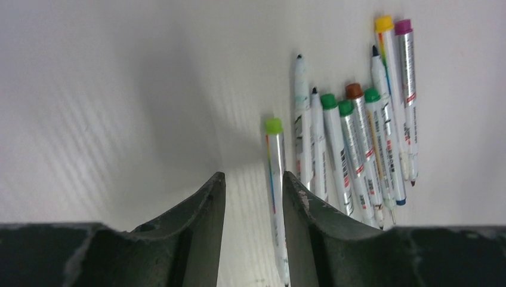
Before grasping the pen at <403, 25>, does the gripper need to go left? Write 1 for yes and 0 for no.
0
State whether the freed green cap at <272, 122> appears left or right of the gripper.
With respect to the fingers, the freed green cap at <272, 122> is located on the right.
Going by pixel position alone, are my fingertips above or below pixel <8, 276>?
In the image, the fingertips are above pixel <8, 276>.
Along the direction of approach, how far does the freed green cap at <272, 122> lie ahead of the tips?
Along the tool axis, the freed green cap at <272, 122> sits beyond the tool tip by 2.7 centimetres.
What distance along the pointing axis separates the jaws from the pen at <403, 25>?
The forward distance from the fingertips along the gripper's pointing direction to the pen at <403, 25> is 8.1 centimetres.
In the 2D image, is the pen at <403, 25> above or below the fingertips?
The pen at <403, 25> appears above the fingertips in the 2D image.
